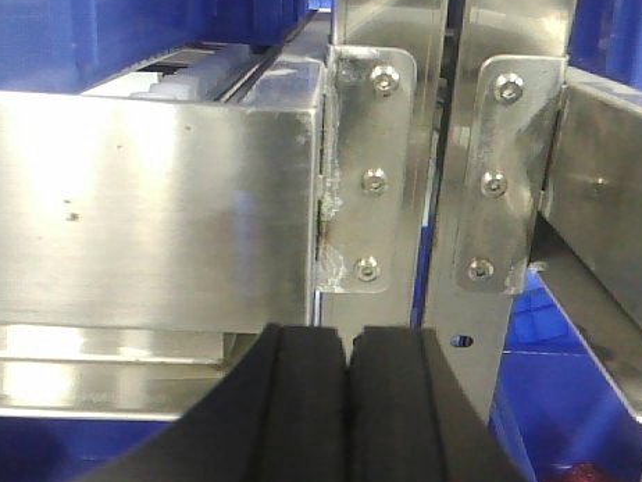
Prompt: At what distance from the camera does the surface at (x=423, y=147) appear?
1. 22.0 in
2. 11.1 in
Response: 2

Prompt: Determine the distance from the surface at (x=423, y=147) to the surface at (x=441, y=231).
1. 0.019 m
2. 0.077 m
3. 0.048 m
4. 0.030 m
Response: 3

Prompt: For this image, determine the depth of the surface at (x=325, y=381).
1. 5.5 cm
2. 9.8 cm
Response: 2

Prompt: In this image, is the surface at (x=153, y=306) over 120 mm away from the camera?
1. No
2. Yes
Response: 2

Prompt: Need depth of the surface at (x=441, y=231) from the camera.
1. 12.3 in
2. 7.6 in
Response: 1

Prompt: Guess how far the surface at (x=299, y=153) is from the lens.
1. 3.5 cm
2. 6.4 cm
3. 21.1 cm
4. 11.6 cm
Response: 3

